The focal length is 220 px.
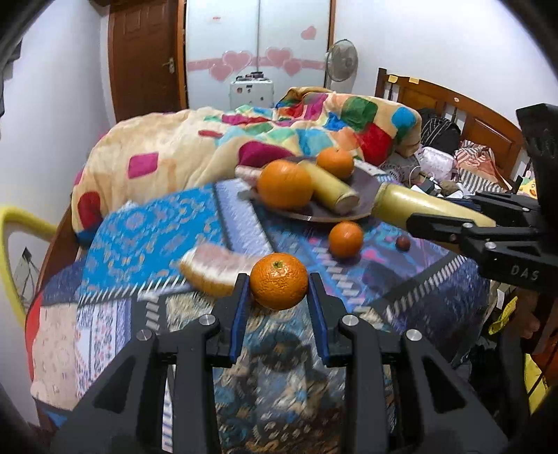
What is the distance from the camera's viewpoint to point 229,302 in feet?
0.300

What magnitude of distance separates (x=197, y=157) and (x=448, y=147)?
1.165 m

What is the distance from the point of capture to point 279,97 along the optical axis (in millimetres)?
1891

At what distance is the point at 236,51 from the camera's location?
4.809 feet

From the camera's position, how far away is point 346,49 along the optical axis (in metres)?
1.297

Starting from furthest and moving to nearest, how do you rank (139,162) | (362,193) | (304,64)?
(304,64)
(139,162)
(362,193)

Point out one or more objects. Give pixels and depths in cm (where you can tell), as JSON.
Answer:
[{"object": "pomelo segment", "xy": [213, 269], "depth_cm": 16.8}, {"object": "wooden headboard", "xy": [453, 105]}, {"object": "patterned cloth", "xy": [146, 238], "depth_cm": 23.9}, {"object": "small dark red fruit", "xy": [404, 242], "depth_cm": 22.2}, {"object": "colourful quilt", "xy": [216, 150], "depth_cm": 50.0}]

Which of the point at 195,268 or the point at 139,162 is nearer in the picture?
the point at 195,268

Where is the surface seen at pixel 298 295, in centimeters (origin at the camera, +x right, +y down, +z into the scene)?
(1.0, 3.7, 10.9)

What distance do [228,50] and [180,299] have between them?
2121mm

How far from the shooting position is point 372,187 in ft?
1.000

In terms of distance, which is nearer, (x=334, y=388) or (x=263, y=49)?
(x=334, y=388)

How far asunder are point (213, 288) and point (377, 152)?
67.0 centimetres

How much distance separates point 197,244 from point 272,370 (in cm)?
16.0

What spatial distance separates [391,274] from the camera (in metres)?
0.197

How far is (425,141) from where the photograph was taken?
889mm

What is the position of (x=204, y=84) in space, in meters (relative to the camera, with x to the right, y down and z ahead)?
(-0.695, -1.300, 1.578)

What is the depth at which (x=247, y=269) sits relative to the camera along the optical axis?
0.552 feet
